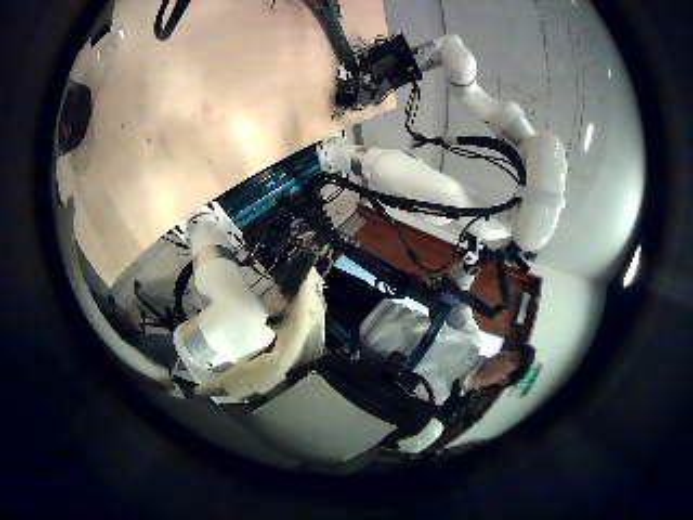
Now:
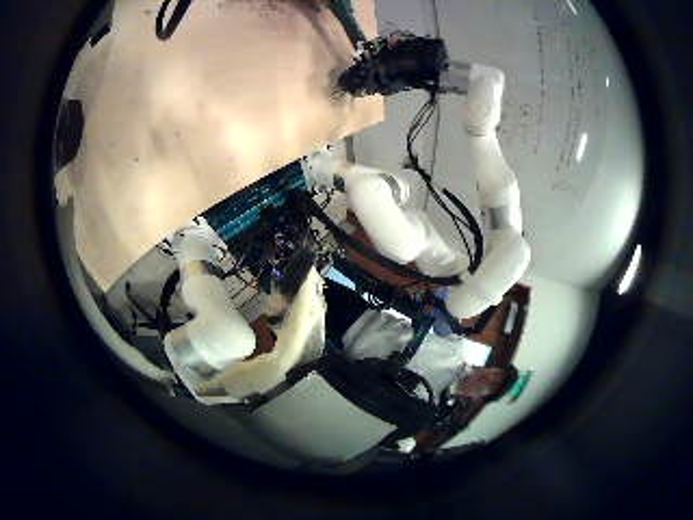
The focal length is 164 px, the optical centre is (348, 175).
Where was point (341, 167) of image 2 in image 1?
[355, 153]
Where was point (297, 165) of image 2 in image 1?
[312, 150]
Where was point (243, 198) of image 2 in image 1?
[259, 183]
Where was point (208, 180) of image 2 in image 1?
[225, 163]
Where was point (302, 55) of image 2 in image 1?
[315, 40]
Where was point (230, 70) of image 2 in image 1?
[246, 53]
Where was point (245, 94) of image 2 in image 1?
[262, 77]
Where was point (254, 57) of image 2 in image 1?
[269, 41]
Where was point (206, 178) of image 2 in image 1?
[222, 161]
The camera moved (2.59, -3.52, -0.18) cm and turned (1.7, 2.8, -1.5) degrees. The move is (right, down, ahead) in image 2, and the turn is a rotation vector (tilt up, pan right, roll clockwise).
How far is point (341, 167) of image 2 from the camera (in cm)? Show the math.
Match in image 1: (355, 153)
Lens distortion: small
Without the rotation = (355, 153) rotated by (-1.7, -2.8, 1.5) degrees = (347, 158)
Parallax in y = 158 - 167 = -9 px, too small to triangulate
Depth ≈ 47.3 cm
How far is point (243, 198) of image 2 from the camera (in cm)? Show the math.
Match in image 1: (259, 183)
Lens distortion: too large to triangulate
Depth ≈ 40.7 cm
